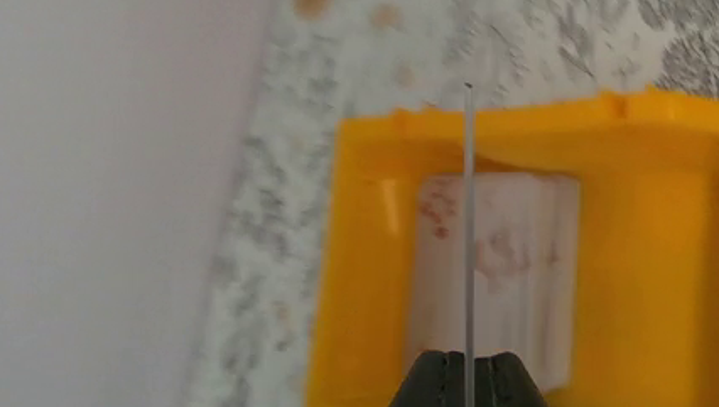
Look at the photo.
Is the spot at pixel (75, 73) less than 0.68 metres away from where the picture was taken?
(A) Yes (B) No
A
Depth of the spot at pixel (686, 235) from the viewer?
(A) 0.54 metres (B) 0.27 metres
B
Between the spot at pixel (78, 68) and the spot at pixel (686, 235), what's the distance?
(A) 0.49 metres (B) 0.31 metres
B
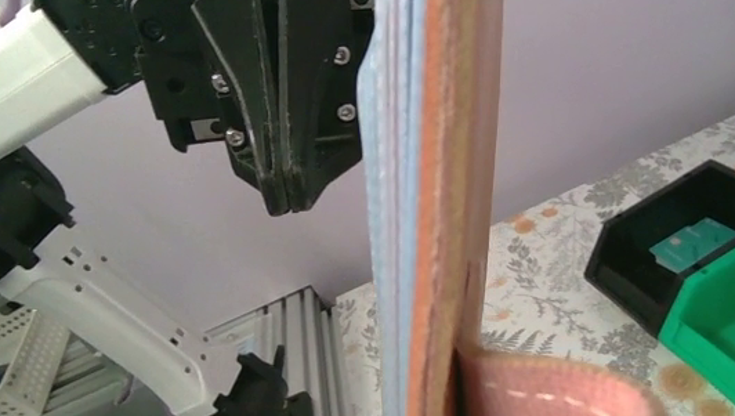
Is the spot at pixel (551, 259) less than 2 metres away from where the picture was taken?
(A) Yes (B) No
A
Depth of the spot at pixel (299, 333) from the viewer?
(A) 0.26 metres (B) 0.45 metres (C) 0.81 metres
C
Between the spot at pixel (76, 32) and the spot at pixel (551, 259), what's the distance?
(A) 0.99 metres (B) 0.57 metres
B
